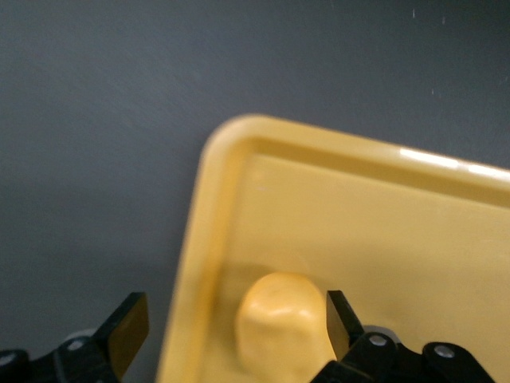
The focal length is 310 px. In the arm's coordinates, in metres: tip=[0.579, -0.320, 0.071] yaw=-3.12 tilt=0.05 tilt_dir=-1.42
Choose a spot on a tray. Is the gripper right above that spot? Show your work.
Tray: pixel (402, 227)
Going straight down, the gripper lands at: (245, 272)
Gap right in the image ≈ 0.122 m
Gap up in the image ≈ 0.032 m
Image right, in the arm's axes = (cos(yaw), sin(yaw)) = (cos(-3.12), sin(-3.12)) = (-1.000, -0.022)
Image up, in the arm's axes = (-sin(yaw), cos(yaw)) = (0.022, -1.000)
Move = gap right × image right + gap up × image up = 0.122 × (-1.000, -0.022) + 0.032 × (0.022, -1.000) = (-0.121, -0.035) m
Goal = tip + move = (0.579, -0.320) + (-0.121, -0.035) = (0.458, -0.355) m
Length of the move = √((-0.121)² + (-0.035)²) = 0.126 m
Lined up (within 0.02 m)? 0.126 ≥ 0.02, so no
